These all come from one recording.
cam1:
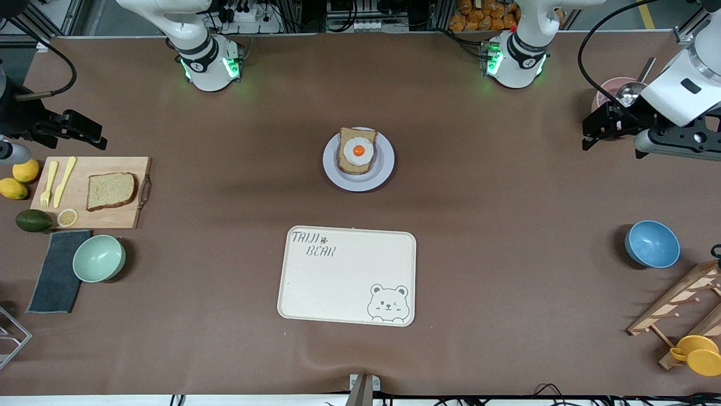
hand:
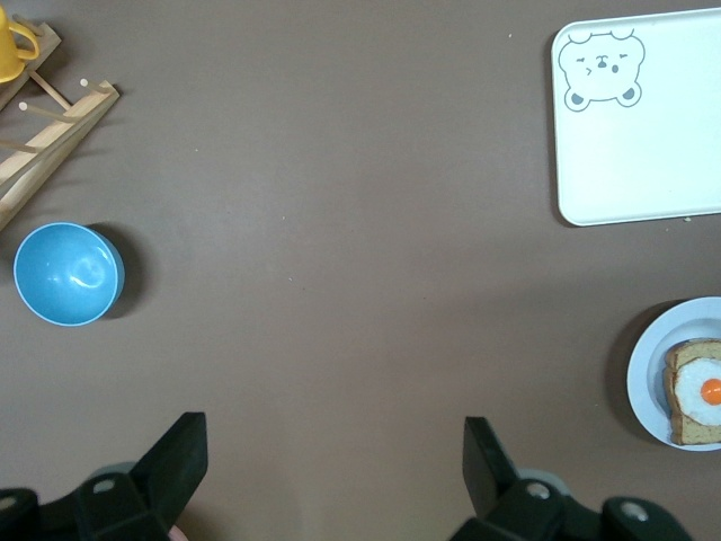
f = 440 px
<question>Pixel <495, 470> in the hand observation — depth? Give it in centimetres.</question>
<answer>11.7</answer>
